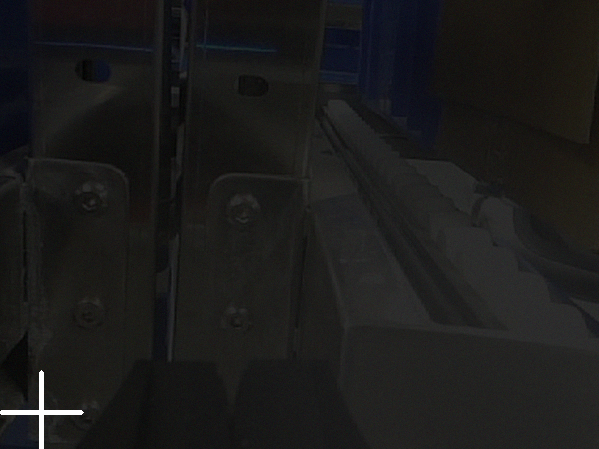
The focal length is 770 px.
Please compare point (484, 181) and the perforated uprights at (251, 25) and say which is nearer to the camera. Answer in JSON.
{"estimate": "perforated uprights at (251, 25)"}
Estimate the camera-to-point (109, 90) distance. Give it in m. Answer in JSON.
{"estimate_m": 0.265}
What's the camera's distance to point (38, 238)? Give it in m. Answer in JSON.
{"estimate_m": 0.281}
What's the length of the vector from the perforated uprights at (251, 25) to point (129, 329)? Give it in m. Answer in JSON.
{"estimate_m": 0.128}
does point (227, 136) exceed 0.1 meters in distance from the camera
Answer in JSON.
{"estimate": true}
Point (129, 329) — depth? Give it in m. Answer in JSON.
{"estimate_m": 0.302}
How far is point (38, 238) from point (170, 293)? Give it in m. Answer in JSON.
{"estimate_m": 0.059}
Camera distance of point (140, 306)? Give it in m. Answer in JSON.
{"estimate_m": 0.299}
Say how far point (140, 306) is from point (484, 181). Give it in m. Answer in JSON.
{"estimate_m": 0.300}
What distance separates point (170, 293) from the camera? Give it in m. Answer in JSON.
{"estimate_m": 0.312}
